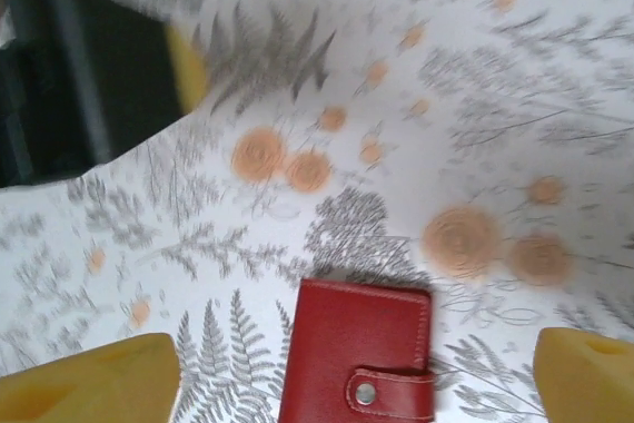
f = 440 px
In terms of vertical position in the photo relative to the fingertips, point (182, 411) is further down.
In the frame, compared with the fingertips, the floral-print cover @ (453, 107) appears higher.
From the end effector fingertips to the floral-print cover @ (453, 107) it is 20.6cm.
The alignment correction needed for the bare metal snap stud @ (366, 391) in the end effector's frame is 0.7cm right and 11.2cm down.
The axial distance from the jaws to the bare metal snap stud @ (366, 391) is 8.2cm.
